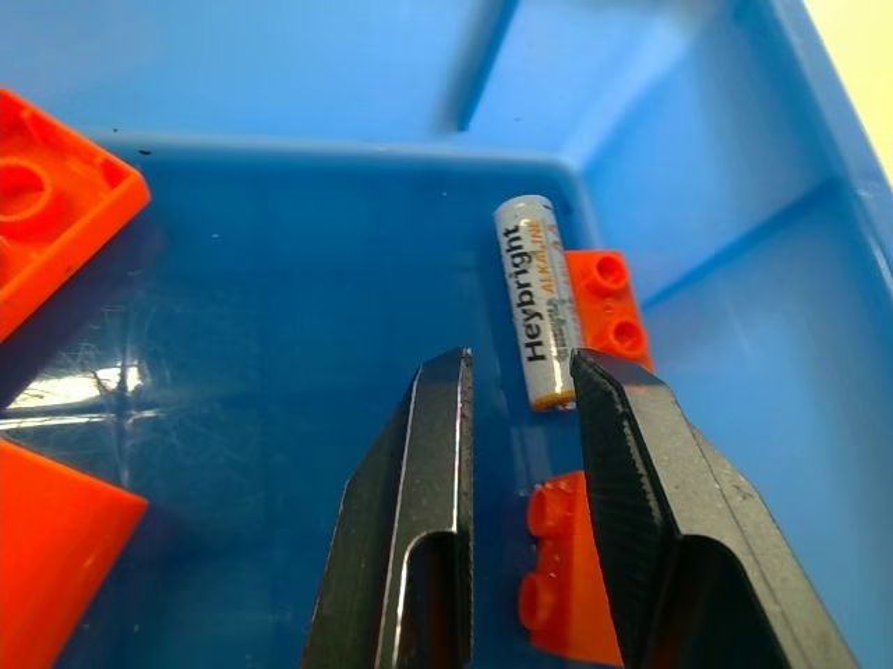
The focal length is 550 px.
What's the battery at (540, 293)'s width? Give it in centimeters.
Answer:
I'd say 1.4 cm.
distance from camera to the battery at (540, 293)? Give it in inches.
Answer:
5.0 in, roughly.
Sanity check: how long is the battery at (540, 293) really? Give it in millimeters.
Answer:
My estimate is 53 mm.
